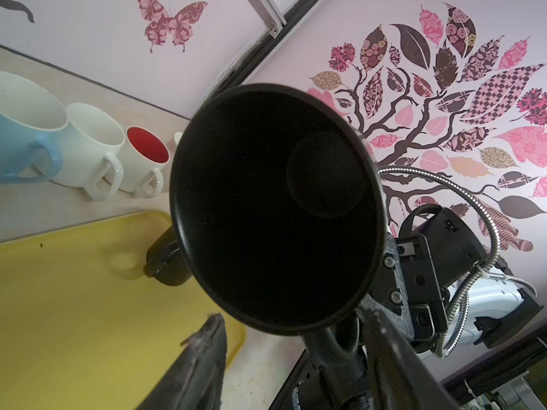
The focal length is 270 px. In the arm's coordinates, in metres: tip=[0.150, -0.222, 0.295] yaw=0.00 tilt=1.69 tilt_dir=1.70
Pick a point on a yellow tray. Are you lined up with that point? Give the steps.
Yellow tray: pixel (41, 335)
Going straight down, the gripper lands at: (293, 329)
Gap right in the picture: about -0.068 m
Gap up in the picture: about 0.141 m, after correcting for the viewing angle (in raw pixels, the point is below the landing spot)
Picture right, in the arm's axes = (cos(yaw), sin(yaw)) = (cos(0.00), sin(0.00)) = (1.000, 0.000)
Picture up, in the arm's axes = (-sin(yaw), cos(yaw)) = (0.000, 1.000)
Move = gap right * picture right + gap up * picture up = -0.068 * (1.000, 0.000) + 0.141 * (0.000, 1.000) = (-0.068, 0.141) m
New position = tip + move = (0.150, -0.222) + (-0.068, 0.141) = (0.082, -0.081) m
Length of the move = sqrt((-0.068)^2 + 0.141^2) = 0.157 m
Lined up (within 0.02 m)? 0.157 >= 0.02, so no
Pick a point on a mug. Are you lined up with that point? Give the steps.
Mug: pixel (9, 123)
Going straight down, the gripper lands at: (293, 329)
Gap right in the picture: about -0.232 m
Gap up in the picture: about 0.206 m
Picture right, in the arm's axes = (cos(yaw), sin(yaw)) = (cos(0.00), sin(0.00)) = (1.000, 0.000)
Picture up, in the arm's axes = (-sin(yaw), cos(yaw)) = (0.000, 1.000)
Move = gap right * picture right + gap up * picture up = -0.232 * (1.000, 0.000) + 0.206 * (0.000, 1.000) = (-0.232, 0.206) m
New position = tip + move = (0.150, -0.222) + (-0.232, 0.206) = (-0.082, -0.016) m
Length of the move = sqrt((-0.232)^2 + 0.206^2) = 0.310 m
Lined up (within 0.02 m)? 0.310 >= 0.02, so no
